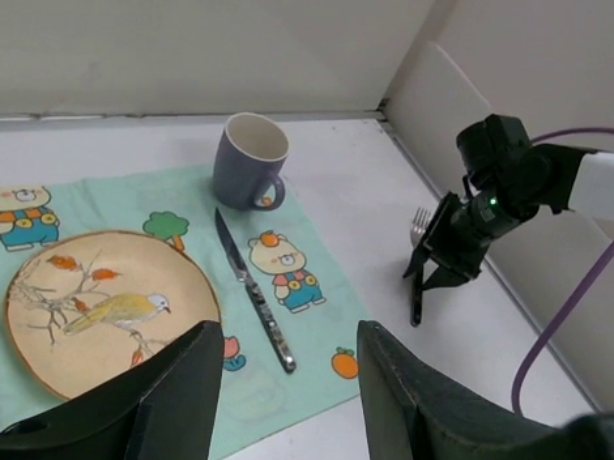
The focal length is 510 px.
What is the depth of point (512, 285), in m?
0.834
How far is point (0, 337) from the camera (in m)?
0.456
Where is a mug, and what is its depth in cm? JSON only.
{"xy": [252, 152], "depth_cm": 64.3}
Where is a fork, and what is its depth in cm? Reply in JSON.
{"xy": [417, 279], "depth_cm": 70.3}
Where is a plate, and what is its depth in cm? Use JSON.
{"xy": [98, 299], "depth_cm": 50.9}
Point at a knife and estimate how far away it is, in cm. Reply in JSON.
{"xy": [238, 263], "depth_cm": 61.2}
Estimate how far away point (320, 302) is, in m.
0.630
